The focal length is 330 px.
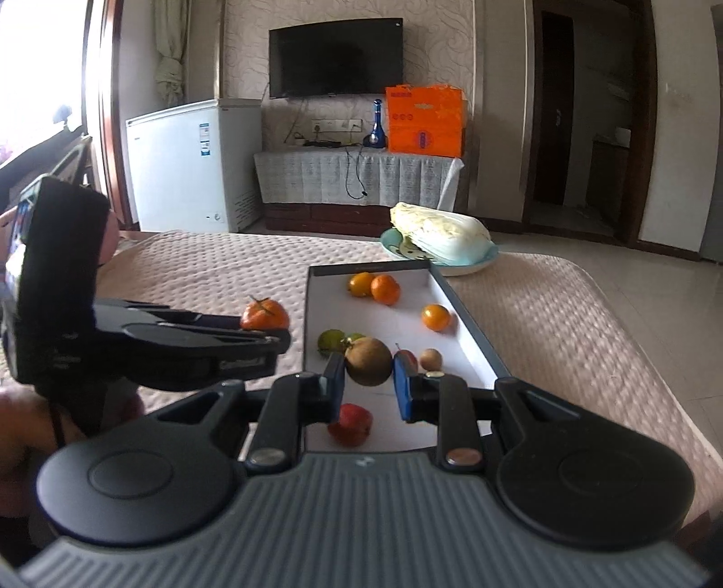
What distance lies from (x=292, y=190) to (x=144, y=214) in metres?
1.112

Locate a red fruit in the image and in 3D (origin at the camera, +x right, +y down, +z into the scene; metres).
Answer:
(351, 423), at (-0.012, 0.108, 0.232)

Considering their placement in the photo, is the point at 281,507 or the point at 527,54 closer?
the point at 281,507

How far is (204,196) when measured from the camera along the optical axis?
1.820 m

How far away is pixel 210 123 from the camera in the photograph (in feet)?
5.256

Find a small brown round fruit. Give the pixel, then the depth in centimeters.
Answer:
[368, 361], 12.9 centimeters

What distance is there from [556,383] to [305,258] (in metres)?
0.442

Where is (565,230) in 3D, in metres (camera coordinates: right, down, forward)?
(1.514, -0.358, 2.228)

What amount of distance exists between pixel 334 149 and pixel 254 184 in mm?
625

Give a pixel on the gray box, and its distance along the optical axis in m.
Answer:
(471, 328), 0.335 m

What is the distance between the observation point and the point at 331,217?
196.4 centimetres

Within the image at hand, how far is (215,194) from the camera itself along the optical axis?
1804mm

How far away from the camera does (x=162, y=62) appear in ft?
6.104

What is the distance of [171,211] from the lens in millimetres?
1904

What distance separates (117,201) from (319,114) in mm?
1626

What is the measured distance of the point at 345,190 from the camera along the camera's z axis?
1874 mm

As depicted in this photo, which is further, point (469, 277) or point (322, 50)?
point (322, 50)

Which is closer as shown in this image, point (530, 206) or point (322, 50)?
point (322, 50)

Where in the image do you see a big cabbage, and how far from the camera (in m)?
[441,232], 0.518 m

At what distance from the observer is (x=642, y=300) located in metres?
1.404

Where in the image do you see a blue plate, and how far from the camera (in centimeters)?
(479, 266), 49.8 centimeters

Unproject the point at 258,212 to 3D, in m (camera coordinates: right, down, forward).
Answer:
(-0.748, -0.446, 2.197)
